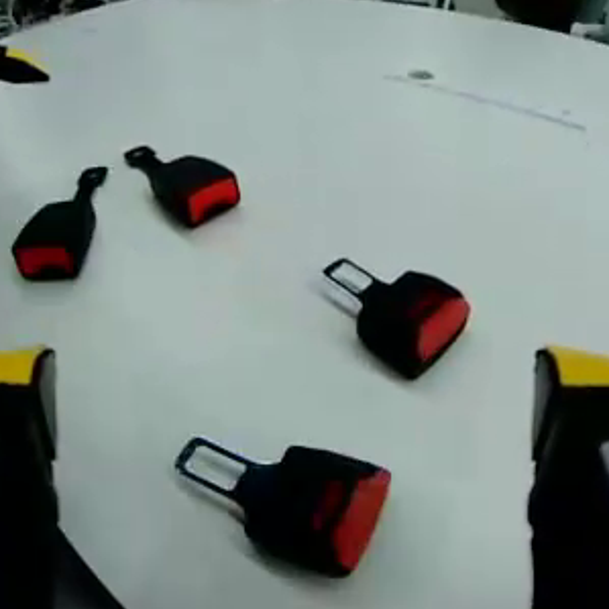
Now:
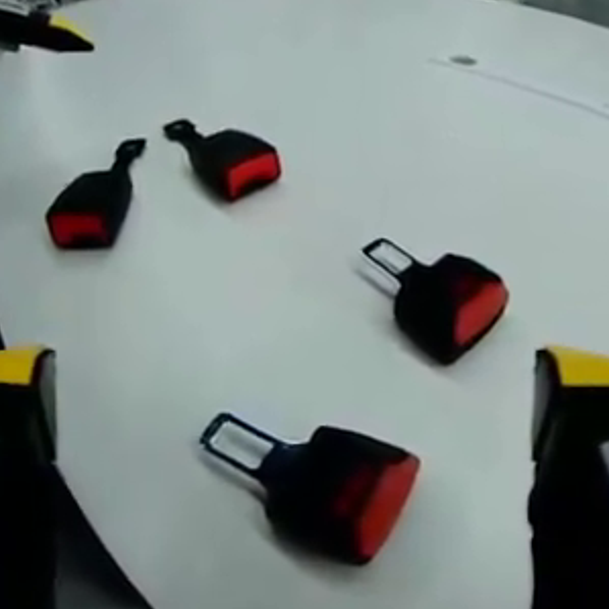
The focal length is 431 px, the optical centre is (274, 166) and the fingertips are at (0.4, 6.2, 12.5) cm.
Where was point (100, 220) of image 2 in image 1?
[66, 251]
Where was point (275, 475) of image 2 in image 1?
[251, 495]
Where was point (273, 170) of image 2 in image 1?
[233, 195]
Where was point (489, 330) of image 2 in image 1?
[452, 345]
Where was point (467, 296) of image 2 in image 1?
[428, 312]
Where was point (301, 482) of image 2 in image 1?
[277, 501]
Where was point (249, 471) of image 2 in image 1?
[225, 492]
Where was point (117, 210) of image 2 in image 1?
[81, 240]
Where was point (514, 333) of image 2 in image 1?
[477, 345]
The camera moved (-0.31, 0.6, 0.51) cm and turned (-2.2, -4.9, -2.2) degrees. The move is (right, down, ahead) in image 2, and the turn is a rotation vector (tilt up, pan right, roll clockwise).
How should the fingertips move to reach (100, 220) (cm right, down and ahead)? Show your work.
Same point in image 1: (66, 251)
Lens distortion: too large to triangulate
Depth by eye ≈ 27.4 cm
Right of the camera ≈ -11.8 cm
Down from the camera ≈ 3.7 cm
Offset = (right, down, depth) - fingertips = (-11.8, 3.7, 27.4) - (0.4, 6.2, 12.5) = (-12.2, -2.5, 14.9) cm
Would the fingertips close on that exact spot? no
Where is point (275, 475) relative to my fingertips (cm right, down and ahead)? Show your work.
Same point in image 1: (251, 495)
Lens distortion: too large to triangulate
Depth by eye ≈ 13.6 cm
Right of the camera ≈ 0.0 cm
Down from the camera ≈ 12.0 cm
Offset = (right, down, depth) - fingertips = (0.0, 12.0, 13.6) - (0.4, 6.2, 12.5) = (-0.4, 5.8, 1.1) cm
Would the fingertips close on that exact spot? no
